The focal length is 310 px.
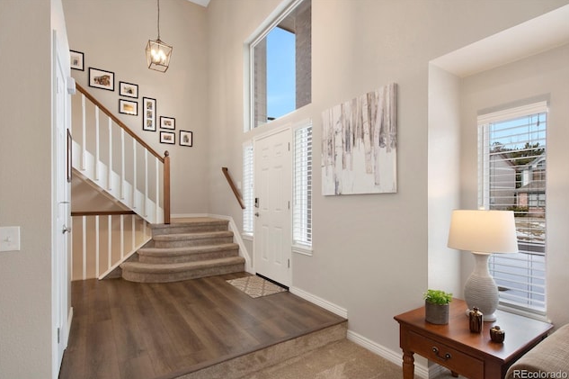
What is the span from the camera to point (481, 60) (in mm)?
2209

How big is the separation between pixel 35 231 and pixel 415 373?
8.62 ft

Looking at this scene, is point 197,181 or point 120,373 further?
point 197,181

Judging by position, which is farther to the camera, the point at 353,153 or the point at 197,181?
the point at 197,181

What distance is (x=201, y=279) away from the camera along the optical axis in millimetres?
4293

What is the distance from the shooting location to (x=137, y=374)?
2.04m

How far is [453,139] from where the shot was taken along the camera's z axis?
241 centimetres

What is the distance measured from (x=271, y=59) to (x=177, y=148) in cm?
268

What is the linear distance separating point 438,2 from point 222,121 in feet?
13.6

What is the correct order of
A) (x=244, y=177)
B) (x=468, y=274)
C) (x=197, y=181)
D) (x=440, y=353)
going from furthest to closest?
(x=197, y=181)
(x=244, y=177)
(x=468, y=274)
(x=440, y=353)

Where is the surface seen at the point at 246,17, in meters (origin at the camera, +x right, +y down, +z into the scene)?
(-0.57, -2.60, 4.72)

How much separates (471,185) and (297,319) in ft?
6.17

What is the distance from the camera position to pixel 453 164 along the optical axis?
2.40 m

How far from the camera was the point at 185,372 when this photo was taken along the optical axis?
2.06m

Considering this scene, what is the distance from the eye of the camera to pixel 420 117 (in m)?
2.30

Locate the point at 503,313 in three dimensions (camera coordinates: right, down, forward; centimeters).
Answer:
(141, 80, 200)

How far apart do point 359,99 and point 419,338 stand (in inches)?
74.8

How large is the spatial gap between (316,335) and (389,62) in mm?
2355

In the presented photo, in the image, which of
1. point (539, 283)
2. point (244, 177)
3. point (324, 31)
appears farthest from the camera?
point (244, 177)

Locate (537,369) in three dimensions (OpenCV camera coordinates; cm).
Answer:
(94, 67, 116)

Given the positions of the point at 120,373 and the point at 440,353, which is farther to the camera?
the point at 120,373

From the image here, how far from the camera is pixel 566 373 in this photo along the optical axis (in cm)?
112

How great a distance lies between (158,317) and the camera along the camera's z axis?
2992 millimetres
